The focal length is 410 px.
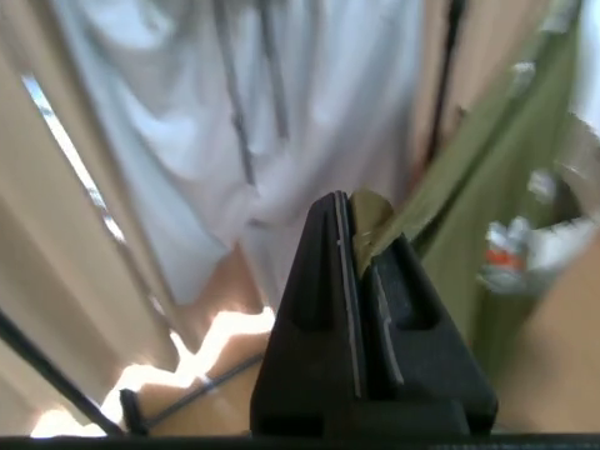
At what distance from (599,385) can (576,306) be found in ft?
0.73

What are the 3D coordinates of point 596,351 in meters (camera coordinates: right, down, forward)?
(0.761, 0.326, 0.994)

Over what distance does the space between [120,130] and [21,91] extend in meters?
0.11

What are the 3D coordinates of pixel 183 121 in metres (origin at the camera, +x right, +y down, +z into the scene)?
(-0.131, -0.117, 0.462)

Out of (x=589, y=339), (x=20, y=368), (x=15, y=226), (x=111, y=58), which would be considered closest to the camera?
(x=111, y=58)

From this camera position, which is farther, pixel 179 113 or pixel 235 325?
pixel 235 325

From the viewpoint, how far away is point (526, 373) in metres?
0.97

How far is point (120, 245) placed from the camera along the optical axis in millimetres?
652

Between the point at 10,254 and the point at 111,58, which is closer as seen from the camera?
the point at 111,58

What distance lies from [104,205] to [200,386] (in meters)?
0.56

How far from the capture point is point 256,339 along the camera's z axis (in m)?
1.05

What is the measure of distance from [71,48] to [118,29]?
0.283ft

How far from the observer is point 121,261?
68.0cm

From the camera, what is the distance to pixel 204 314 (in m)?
0.91

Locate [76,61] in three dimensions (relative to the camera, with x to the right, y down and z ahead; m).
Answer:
(-0.236, -0.173, 0.436)

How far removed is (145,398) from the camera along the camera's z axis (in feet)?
3.15

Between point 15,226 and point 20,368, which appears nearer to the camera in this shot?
point 15,226

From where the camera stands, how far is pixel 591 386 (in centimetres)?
93.6

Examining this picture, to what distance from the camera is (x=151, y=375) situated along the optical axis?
93.9 centimetres

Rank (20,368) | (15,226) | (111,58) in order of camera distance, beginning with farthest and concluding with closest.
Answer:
(20,368) → (15,226) → (111,58)

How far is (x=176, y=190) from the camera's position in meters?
0.54

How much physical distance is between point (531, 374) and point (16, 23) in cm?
117.1

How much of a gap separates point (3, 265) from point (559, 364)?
1188mm
